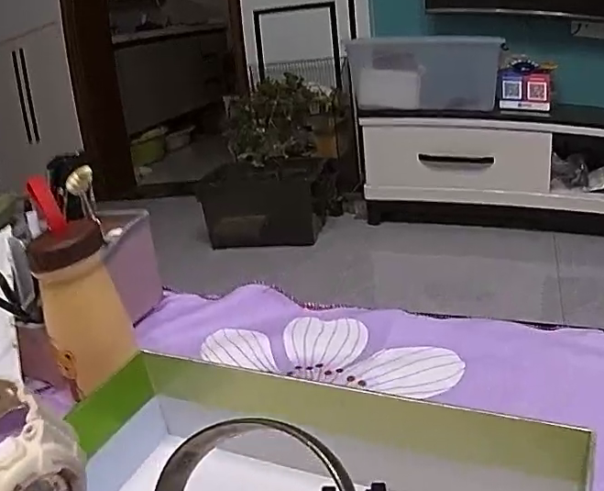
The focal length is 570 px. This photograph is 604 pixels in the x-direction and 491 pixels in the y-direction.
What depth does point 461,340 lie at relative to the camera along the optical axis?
17.58 inches

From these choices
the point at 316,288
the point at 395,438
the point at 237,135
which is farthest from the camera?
the point at 237,135

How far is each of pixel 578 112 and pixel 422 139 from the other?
53.5 centimetres

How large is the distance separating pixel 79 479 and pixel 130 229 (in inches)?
15.72

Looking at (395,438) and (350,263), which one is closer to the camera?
(395,438)

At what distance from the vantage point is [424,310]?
138.9 cm

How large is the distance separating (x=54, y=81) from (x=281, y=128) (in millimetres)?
1316

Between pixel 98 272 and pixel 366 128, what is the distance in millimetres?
1474

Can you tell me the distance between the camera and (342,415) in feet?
0.963

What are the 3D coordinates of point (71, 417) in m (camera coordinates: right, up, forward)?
(-0.135, -0.093, 0.297)

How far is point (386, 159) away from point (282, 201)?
357 millimetres

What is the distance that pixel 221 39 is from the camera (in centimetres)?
385.0

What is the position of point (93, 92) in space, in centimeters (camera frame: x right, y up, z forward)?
(-101.2, 77.6, 255.8)

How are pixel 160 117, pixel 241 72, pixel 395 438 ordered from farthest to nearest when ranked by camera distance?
pixel 160 117, pixel 241 72, pixel 395 438

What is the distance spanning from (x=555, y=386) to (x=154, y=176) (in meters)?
2.860

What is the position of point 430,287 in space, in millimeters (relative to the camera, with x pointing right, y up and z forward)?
(345, -110, 1495)

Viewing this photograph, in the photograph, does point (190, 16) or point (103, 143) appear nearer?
point (103, 143)

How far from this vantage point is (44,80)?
8.265 ft

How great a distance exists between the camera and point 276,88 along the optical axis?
1952 mm

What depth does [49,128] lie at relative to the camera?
8.590 ft

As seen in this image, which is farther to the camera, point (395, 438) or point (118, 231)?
point (118, 231)

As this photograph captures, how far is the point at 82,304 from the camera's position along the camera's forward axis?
1.294 ft

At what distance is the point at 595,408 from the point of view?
0.344 meters
